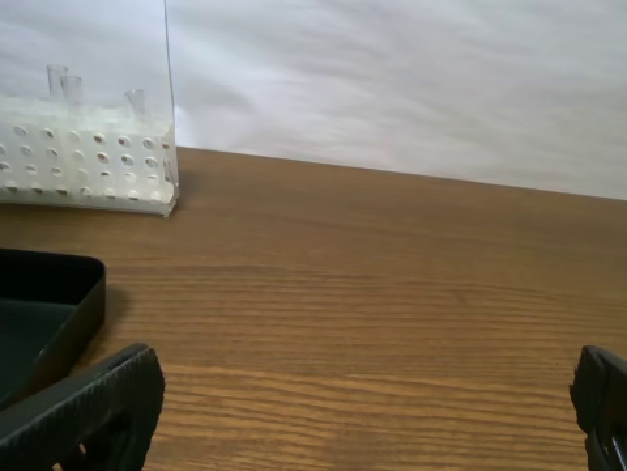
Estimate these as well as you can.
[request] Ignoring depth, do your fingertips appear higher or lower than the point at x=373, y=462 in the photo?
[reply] higher
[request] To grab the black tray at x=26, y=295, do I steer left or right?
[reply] left
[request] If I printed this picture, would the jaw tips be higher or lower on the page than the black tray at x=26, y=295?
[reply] lower
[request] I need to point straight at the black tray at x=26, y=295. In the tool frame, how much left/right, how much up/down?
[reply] left 0.261 metres, down 0.116 metres
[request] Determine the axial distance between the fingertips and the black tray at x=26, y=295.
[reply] 0.185 metres
